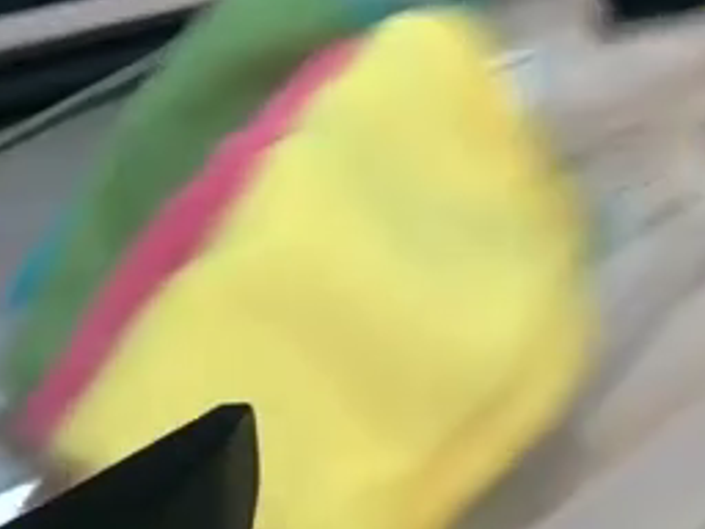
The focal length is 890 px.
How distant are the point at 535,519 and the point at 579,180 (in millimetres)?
166

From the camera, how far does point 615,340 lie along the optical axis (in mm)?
386

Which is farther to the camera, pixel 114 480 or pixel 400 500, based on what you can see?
pixel 400 500

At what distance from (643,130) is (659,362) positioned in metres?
0.128

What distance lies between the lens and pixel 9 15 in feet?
1.149

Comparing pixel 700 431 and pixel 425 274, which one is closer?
pixel 425 274

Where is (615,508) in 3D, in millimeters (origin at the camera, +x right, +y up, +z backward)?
(106, -98, -350)

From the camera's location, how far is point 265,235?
0.755ft

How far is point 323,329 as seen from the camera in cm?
23.2

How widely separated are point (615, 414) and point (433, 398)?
0.163 metres

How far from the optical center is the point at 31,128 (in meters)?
0.331

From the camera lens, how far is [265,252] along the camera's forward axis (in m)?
0.230

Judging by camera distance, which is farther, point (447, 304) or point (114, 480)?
point (447, 304)

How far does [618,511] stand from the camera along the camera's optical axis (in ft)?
1.146

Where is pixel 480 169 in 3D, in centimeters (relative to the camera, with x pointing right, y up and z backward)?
(3.7, 2.7, -25.2)

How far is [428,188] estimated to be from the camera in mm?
246

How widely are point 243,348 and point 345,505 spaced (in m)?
0.049

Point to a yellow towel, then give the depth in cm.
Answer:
(362, 304), 23.3 cm
